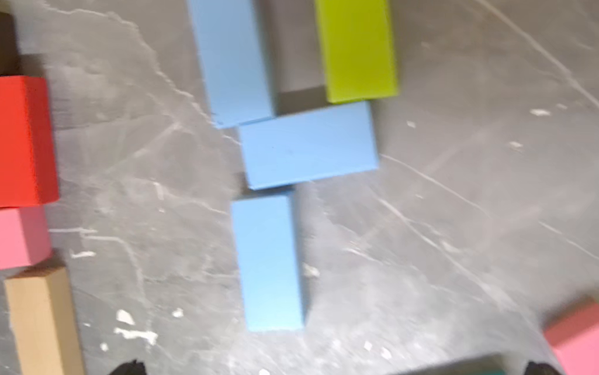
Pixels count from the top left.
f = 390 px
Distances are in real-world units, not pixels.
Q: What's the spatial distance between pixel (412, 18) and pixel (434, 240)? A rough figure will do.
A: Approx. 10 centimetres
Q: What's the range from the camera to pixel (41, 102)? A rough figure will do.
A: Approx. 21 centimetres
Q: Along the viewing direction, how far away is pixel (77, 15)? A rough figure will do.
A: Approx. 20 centimetres
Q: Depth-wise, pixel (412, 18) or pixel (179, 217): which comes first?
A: Pixel (412, 18)
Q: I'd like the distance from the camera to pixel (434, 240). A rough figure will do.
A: Approx. 19 centimetres
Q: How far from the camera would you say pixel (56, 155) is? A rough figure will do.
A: Approx. 22 centimetres
